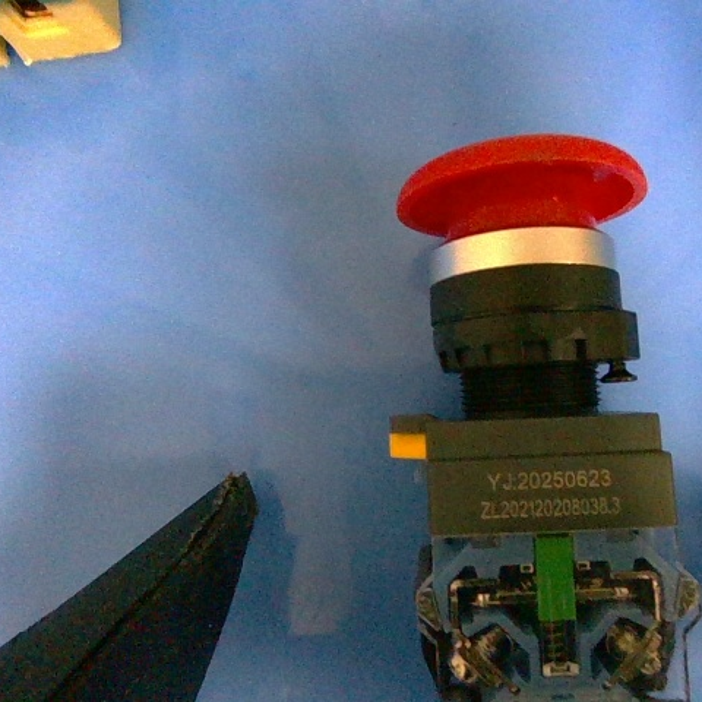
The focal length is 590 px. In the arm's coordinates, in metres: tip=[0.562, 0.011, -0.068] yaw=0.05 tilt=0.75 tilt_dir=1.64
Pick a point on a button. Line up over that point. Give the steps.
Button: at (536, 438)
Going straight down, the gripper lands at: (477, 482)
Gap right in the image: about 0.005 m
Gap up in the image: about 0.005 m
Image right, in the arm's axes = (cos(yaw), sin(yaw)) = (cos(0.05), sin(0.05)) = (0.999, 0.050)
Image up, in the arm's axes = (-sin(yaw), cos(yaw)) = (-0.050, 0.999)
Move = gap right * image right + gap up * image up = 0.005 * (0.999, 0.050) + 0.005 * (-0.050, 0.999) = (0.005, 0.005) m
Target = tip + move = (0.562, 0.011) + (0.005, 0.005) = (0.567, 0.016) m
Distance to move = sqrt(0.005^2 + 0.005^2) = 0.007 m
Lined up before the move (within 0.02 m)? 0.007 < 0.02, so yes
